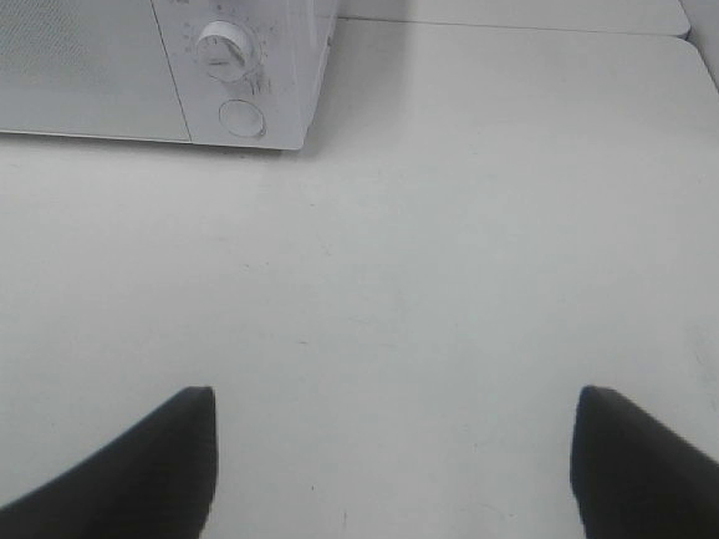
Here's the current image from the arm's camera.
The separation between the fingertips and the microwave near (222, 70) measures 38.7 centimetres.
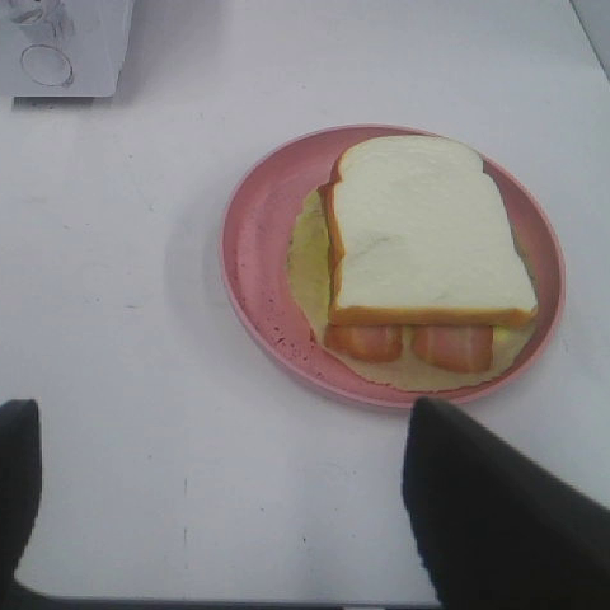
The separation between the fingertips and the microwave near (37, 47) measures 40.8 centimetres.
